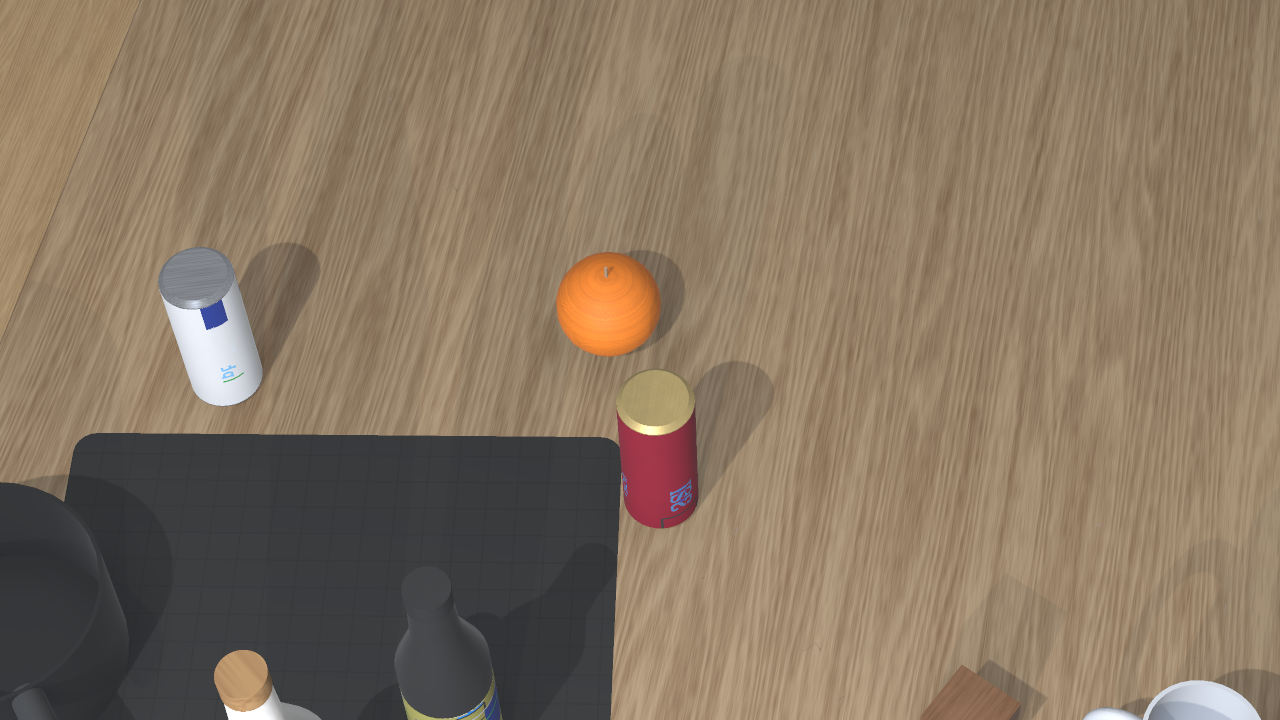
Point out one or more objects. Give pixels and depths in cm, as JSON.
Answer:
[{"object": "bottle", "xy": [442, 655], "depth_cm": 156.1}]

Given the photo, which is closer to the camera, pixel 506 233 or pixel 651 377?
pixel 651 377

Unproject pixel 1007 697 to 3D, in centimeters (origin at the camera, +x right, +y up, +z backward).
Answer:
(24.1, -22.1, -167.2)

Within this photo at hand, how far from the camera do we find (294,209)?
1.975 meters

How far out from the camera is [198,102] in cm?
203.8

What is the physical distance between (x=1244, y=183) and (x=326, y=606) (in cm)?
76.8

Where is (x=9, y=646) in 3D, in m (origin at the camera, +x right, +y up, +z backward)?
(-0.437, -0.199, -1.769)

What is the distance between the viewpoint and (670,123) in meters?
2.009

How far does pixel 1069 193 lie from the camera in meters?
1.956

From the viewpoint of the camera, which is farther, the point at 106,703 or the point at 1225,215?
the point at 1225,215

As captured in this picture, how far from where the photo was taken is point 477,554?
5.905ft

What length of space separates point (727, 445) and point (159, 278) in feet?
1.379

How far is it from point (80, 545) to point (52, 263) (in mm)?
286

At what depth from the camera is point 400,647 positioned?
1589mm

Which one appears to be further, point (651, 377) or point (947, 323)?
point (947, 323)

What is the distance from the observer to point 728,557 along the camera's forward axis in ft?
5.877

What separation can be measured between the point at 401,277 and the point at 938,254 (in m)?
0.407

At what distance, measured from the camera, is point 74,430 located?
1870mm
